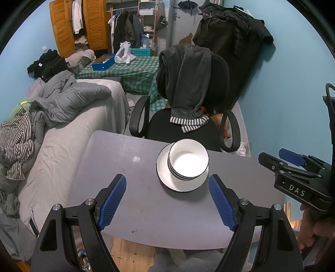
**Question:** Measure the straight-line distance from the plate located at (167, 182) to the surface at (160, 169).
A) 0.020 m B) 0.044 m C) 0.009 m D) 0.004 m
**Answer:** B

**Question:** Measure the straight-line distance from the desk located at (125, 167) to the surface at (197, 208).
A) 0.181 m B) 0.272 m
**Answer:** B

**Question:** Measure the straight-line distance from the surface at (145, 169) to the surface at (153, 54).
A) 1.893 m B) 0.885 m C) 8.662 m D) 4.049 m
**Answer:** A

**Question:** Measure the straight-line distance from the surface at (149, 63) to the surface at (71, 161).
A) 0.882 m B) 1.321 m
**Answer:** B

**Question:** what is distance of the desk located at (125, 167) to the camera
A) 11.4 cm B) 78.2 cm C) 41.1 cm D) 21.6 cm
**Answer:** C

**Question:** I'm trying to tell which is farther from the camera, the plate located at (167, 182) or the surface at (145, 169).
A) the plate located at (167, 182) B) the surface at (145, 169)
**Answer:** B

